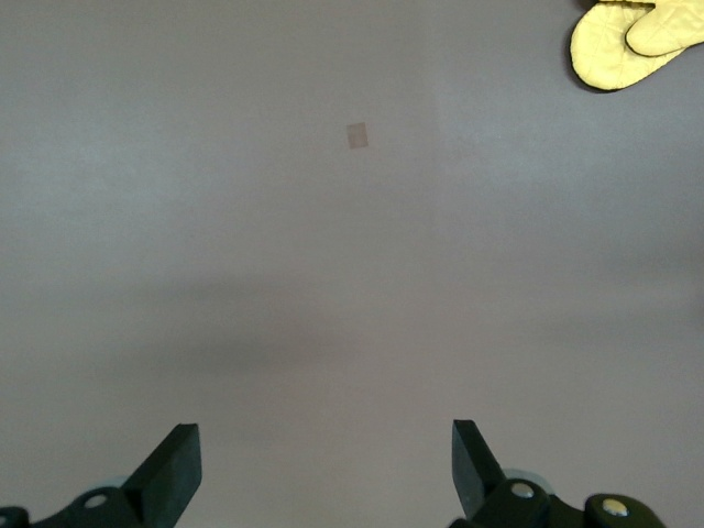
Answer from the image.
Prompt: From the surface at (553,400), how far is the mitt at (633,45)?
Response: about 443 mm

Prompt: Find the distance between the mitt at (633,45) and the camera.
Response: about 481 mm

Prompt: Tell me how far into the scene the surface at (310,485) sits, measured from the camera.
Response: about 604 mm

